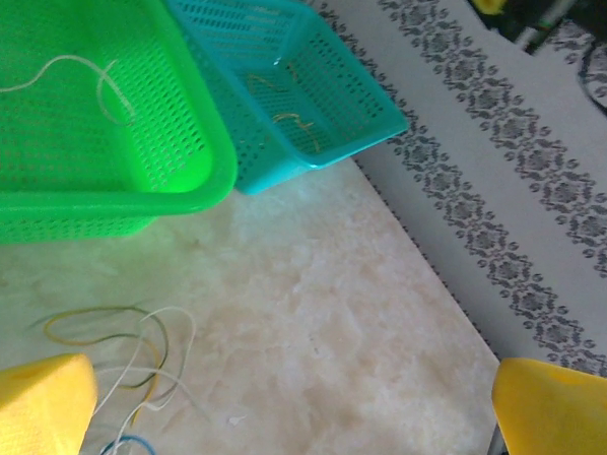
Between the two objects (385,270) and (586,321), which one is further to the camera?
(586,321)

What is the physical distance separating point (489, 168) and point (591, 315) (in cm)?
26.3

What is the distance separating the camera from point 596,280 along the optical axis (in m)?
0.587

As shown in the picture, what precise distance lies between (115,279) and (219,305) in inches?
3.49

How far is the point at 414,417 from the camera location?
421 millimetres

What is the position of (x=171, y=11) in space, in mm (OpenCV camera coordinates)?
(-121, -196, 358)

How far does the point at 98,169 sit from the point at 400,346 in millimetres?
373

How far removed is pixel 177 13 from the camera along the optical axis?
358 mm

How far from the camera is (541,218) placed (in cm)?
61.0

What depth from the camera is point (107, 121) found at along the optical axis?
36.8 cm

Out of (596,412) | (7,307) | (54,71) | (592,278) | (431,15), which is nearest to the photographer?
(596,412)

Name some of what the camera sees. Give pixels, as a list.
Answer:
- cables (128, 368)

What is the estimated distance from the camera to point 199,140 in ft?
1.045

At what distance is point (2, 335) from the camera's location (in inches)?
9.05

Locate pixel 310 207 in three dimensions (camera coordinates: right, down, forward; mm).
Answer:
(8, -25, 517)

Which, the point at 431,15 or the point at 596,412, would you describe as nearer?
the point at 596,412

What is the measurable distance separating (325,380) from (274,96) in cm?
42.3

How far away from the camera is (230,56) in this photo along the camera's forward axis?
1.854ft
